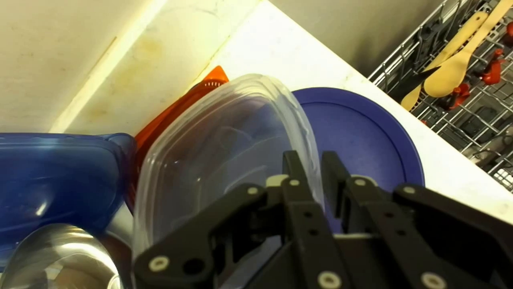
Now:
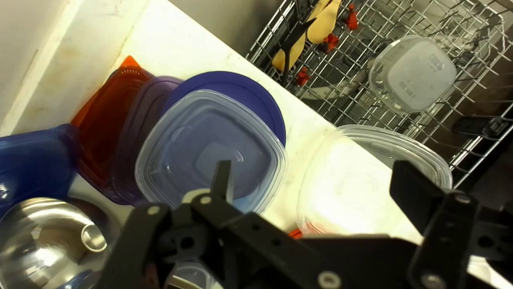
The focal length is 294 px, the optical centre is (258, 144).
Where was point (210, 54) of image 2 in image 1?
[322, 72]
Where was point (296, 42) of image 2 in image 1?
[409, 92]
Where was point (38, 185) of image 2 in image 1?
[74, 208]
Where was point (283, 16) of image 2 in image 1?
[402, 56]
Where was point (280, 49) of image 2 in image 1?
hidden
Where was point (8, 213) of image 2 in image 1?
[29, 237]
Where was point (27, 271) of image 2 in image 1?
out of view
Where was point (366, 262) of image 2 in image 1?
on the gripper
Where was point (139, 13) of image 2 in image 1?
[241, 20]
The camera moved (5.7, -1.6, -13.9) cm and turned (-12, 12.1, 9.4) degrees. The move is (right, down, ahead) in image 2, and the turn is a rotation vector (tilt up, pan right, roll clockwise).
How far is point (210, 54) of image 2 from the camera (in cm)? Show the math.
In image 1: (322, 72)
Lens distortion: small
Without the rotation = (322, 72) rotated by (12, -12.1, -9.4) degrees = (243, -1)
Disparity in y = -1 − 54 = -55 px
Pixels from centre = -1 − 144 = -145 px
Depth = (focal length × move down − pixels from centre × move ahead) / disparity = (294 × (-1.6) − (-145) × (-13.9)) / (-55) = (-470.4 − 2015.5) / (-55) = -2485.9 / (-55) = 45.2 cm
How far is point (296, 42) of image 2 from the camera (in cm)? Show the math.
In image 1: (409, 92)
Lens distortion: small
Without the rotation = (409, 92) rotated by (12, -12.1, -9.4) degrees = (329, 13)
Disparity in x = 329 − 296 = 33 px
Pixels from centre = 329 − 258 = 71 px
Depth = (focal length × move right − pixels from centre × move ahead) / disparity = (294 × 5.7 − 71 × (-13.9)) / 33 = (1675.8 − (-986.9)) / 33 = 2662.7 / 33 = 80.7 cm
